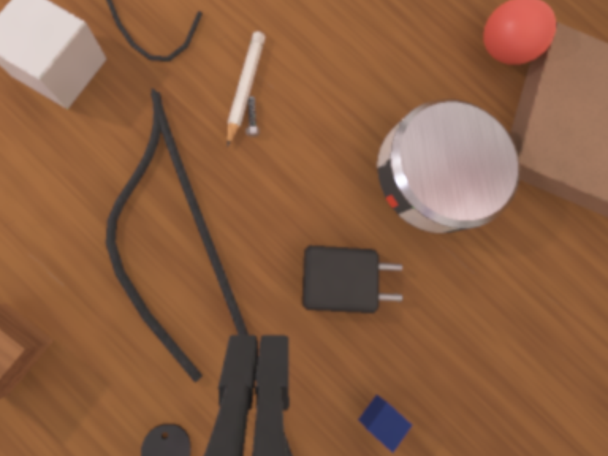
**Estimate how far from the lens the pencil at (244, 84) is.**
Roughly 284 mm.

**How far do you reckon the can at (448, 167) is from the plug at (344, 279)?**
approx 95 mm

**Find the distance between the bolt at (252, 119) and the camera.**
Estimated at 284 mm.

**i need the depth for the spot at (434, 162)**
Approximately 269 mm.

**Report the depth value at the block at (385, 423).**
Looks like 260 mm.

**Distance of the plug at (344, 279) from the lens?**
270 mm or so.

